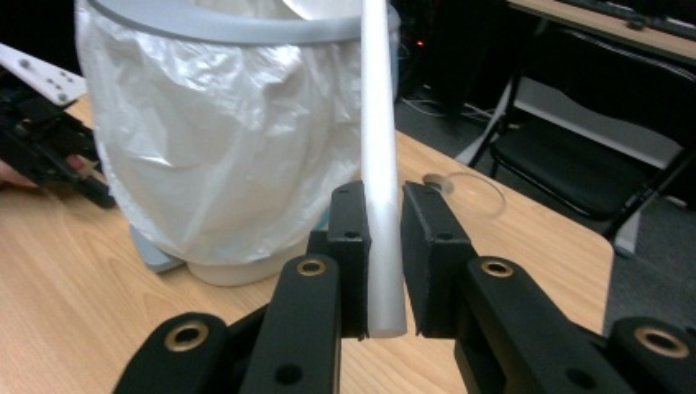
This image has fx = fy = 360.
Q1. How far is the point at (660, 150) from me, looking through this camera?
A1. 155.5 centimetres.

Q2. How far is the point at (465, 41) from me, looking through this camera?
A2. 173.1 centimetres.

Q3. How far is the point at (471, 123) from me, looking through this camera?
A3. 208.9 centimetres.

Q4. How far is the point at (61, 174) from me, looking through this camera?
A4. 34.5 centimetres.

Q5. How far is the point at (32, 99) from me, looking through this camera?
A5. 32.1 centimetres.

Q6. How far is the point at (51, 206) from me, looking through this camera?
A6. 38.5 centimetres.

